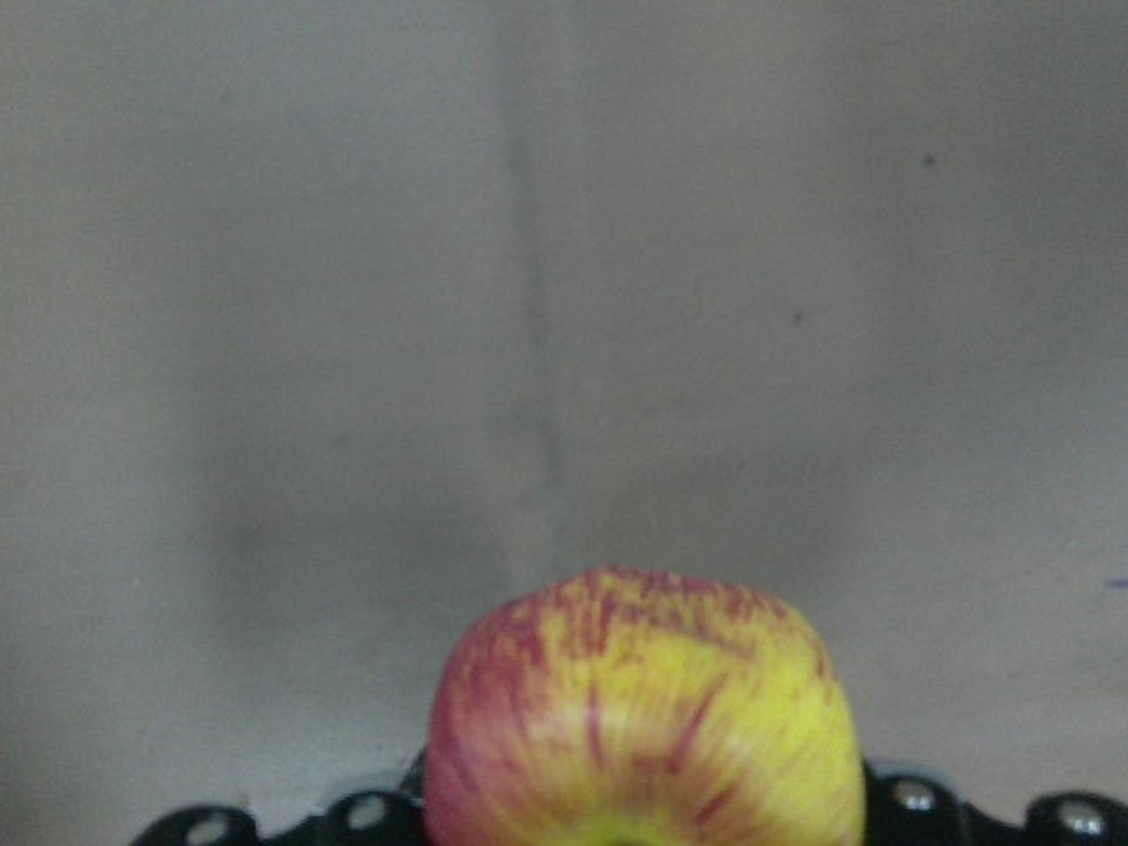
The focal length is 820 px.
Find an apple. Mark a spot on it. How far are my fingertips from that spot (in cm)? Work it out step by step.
Where the fingertips would meet: pixel (628, 720), depth ≈ 16.0 cm
Apple: pixel (624, 705), depth ≈ 11.0 cm
Ahead = object depth - fingertip depth = 11.0 - 16.0 = -5.0 cm
Right of the fingertips ≈ -0.4 cm
Down from the fingertips ≈ -2.0 cm
Distance = sqrt(ahead^2 + right^2 + down^2) = sqrt((-5.0)^2 + (-0.4)^2 + (-2.0)^2) = 5.4 cm
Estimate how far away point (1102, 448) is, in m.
0.194
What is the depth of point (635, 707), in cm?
11.0
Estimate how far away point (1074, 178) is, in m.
0.191
